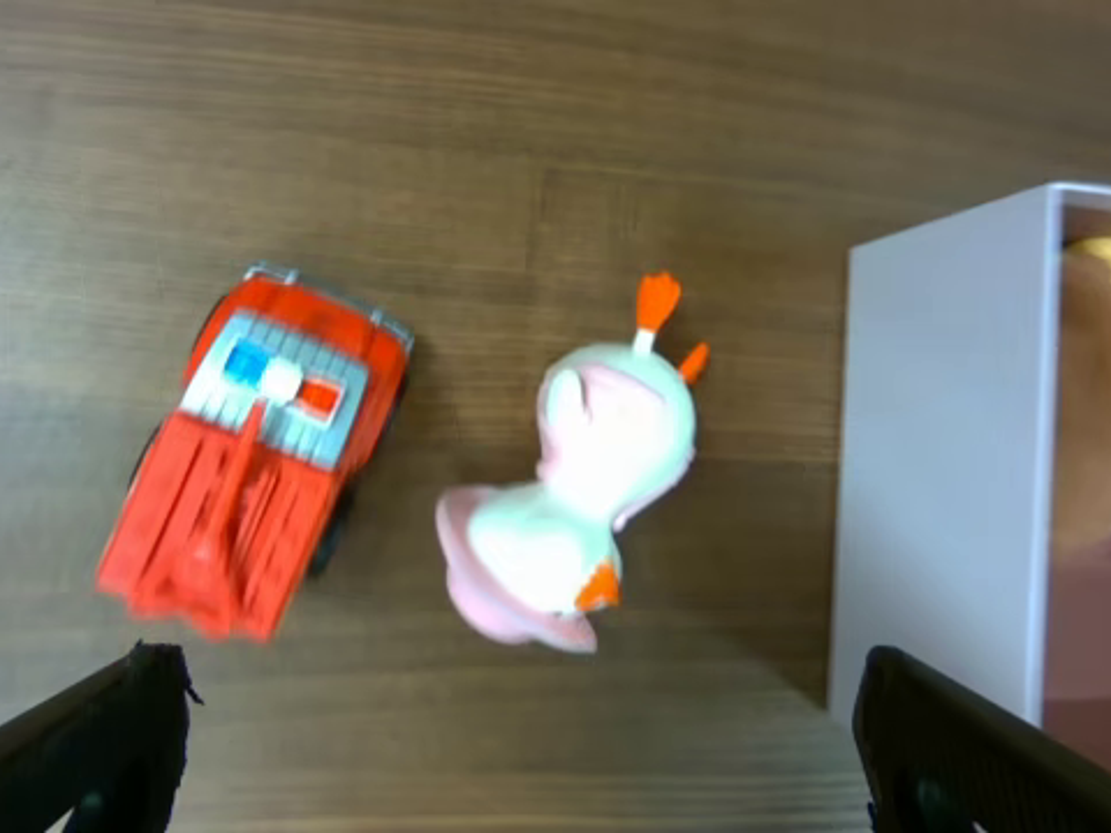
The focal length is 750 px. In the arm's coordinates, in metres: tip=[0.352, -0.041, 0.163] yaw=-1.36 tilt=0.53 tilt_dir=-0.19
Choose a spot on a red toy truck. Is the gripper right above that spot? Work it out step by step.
Red toy truck: pixel (265, 440)
Where the gripper would land: (412, 528)
Offset right in the image: about -0.043 m
Offset up in the image: about 0.030 m
Image right, in the arm's axes = (cos(yaw), sin(yaw)) = (cos(-1.36), sin(-1.36)) = (0.209, -0.978)
Image up, in the arm's axes = (-sin(yaw), cos(yaw)) = (0.978, 0.209)
Move = offset right * image right + offset up * image up = -0.043 * (0.209, -0.978) + 0.030 * (0.978, 0.209) = (0.020, 0.048) m
Goal = tip + move = (0.352, -0.041) + (0.020, 0.048) = (0.372, 0.007) m
Length of the move = sqrt(0.020^2 + 0.048^2) = 0.052 m
Lined up (within 0.02 m)? 0.052 >= 0.02, so no
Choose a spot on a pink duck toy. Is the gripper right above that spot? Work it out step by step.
Pink duck toy: pixel (521, 533)
Where the gripper would land: (412, 528)
Offset right in the image: about 0.029 m
Offset up in the image: about 0.003 m
Image right, in the arm's axes = (cos(yaw), sin(yaw)) = (cos(-1.36), sin(-1.36)) = (0.209, -0.978)
Image up, in the arm's axes = (-sin(yaw), cos(yaw)) = (0.978, 0.209)
Move = offset right * image right + offset up * image up = 0.029 * (0.209, -0.978) + 0.003 * (0.978, 0.209) = (0.009, -0.028) m
Goal = tip + move = (0.352, -0.041) + (0.009, -0.028) = (0.361, -0.069) m
Length of the move = sqrt(0.009^2 + (-0.028)^2) = 0.029 m
Lined up (within 0.02 m)? 0.029 >= 0.02, so no
